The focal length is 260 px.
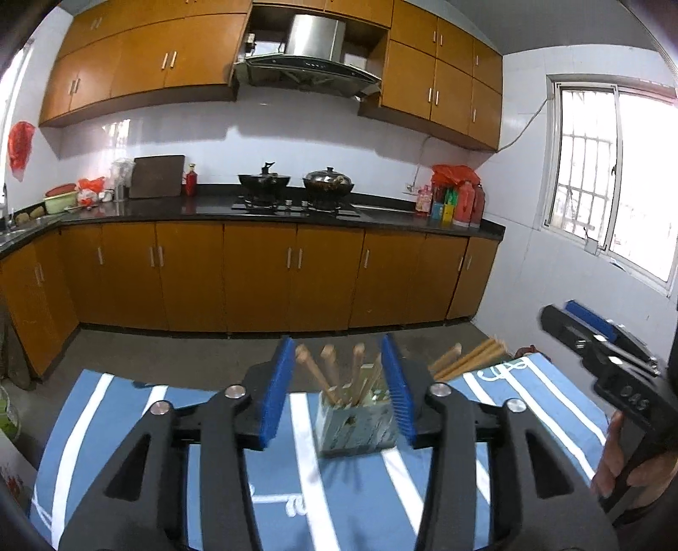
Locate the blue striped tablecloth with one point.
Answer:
[127,424]

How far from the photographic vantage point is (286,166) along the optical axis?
1.69m

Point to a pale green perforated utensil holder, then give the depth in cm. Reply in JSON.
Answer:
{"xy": [358, 426], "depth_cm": 30.0}

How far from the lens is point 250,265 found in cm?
132.9

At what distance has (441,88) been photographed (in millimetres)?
1381

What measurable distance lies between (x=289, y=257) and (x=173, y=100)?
1.37 metres

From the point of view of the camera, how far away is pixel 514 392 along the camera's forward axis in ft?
1.57

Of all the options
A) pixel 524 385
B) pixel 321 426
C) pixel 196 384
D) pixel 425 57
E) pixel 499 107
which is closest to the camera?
pixel 321 426

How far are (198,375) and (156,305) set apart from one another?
0.48 metres

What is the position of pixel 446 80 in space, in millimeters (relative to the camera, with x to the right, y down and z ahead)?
(769, -1380, 1360)

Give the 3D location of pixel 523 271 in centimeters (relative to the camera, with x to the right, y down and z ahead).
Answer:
(135.7, -2.3, 157.5)

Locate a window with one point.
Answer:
[615,178]

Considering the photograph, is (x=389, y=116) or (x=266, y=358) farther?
(x=389, y=116)

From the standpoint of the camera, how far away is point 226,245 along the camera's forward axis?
1247 mm

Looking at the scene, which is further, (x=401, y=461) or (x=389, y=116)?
(x=389, y=116)

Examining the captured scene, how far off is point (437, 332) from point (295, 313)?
108.2cm

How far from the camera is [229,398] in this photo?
0.08 meters

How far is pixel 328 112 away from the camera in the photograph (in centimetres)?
162.0

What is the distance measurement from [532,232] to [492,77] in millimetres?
1343

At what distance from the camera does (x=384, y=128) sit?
1.77m
